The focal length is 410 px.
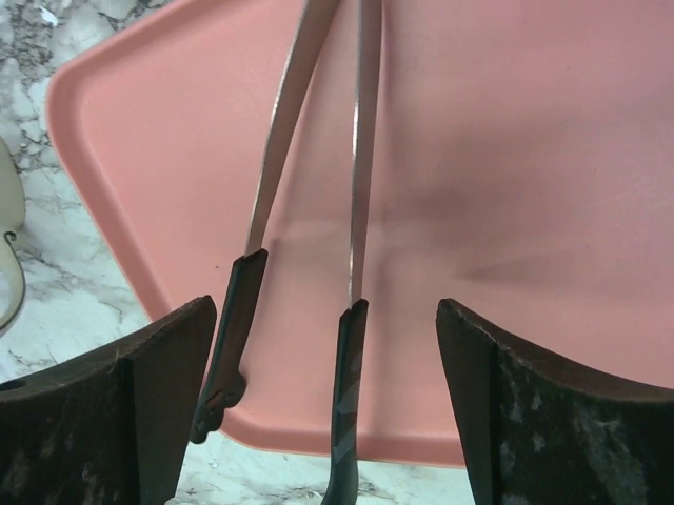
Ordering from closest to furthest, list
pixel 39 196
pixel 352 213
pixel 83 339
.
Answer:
1. pixel 352 213
2. pixel 39 196
3. pixel 83 339

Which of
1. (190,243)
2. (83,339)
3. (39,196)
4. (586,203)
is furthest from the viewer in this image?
(83,339)

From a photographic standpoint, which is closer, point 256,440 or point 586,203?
point 586,203

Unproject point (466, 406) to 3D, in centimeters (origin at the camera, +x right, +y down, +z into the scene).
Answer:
(3.4, 4.1, 11.1)

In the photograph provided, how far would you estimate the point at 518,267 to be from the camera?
15.2 centimetres

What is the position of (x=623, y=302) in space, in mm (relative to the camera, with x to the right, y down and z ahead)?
(100, 17, 144)

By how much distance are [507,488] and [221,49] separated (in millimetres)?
164

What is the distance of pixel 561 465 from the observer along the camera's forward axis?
66 mm

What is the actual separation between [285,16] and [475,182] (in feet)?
0.285

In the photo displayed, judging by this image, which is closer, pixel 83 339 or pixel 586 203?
pixel 586 203

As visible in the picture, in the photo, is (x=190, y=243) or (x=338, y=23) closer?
(x=338, y=23)

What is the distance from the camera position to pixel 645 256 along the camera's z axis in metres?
0.135

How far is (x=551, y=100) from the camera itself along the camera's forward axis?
12.5cm

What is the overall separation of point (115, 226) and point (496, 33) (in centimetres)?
19.2

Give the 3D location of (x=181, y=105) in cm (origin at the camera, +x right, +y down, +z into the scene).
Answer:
(-6.6, -6.2, 17.1)

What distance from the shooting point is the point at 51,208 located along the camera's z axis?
234mm

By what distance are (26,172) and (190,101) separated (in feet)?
0.423

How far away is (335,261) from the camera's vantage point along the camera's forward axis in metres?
0.180

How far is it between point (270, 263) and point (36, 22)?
14.8 centimetres

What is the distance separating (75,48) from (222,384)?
6.72 inches

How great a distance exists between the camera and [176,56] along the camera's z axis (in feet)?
0.529

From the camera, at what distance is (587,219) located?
136mm

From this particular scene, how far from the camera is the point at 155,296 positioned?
22.6cm
